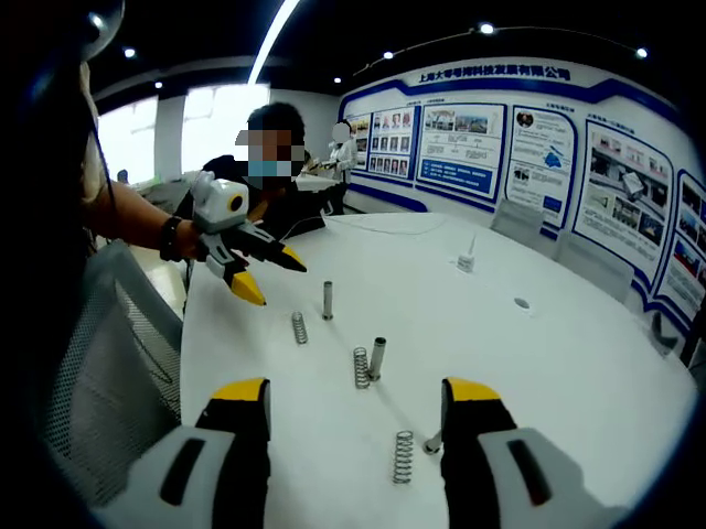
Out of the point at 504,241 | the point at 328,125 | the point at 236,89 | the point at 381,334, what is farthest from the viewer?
the point at 328,125

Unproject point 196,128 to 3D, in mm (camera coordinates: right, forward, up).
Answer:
(-2787, 2739, 2514)

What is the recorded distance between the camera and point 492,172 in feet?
6.078

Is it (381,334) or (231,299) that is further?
(231,299)

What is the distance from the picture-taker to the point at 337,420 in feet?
0.622

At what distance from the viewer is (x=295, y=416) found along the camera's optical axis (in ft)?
0.616

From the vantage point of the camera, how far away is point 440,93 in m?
2.016

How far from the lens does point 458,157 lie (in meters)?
2.141

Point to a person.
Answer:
(270, 164)

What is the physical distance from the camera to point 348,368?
0.252 meters

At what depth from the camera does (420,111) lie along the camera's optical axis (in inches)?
93.27

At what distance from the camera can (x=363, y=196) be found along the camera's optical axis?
12.783 ft

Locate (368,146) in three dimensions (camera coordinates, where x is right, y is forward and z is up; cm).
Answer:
(19.8, 344.4, 209.6)

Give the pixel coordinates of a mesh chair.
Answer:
[100, 365]

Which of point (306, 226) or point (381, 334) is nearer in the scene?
point (381, 334)

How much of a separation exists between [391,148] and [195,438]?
355.3 cm

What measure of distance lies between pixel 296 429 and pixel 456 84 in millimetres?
3019

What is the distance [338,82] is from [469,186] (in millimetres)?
3350

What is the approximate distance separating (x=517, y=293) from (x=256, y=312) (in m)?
0.538
